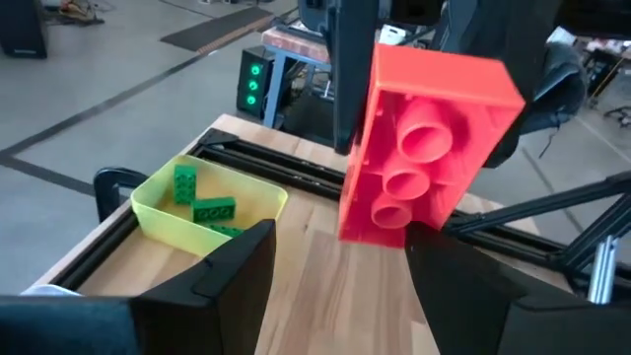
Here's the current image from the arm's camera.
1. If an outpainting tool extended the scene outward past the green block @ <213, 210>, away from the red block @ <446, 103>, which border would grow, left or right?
Left.
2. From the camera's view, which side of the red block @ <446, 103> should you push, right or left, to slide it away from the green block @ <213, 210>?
Left.
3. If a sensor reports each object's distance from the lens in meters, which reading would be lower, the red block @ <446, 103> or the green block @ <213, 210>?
The red block.
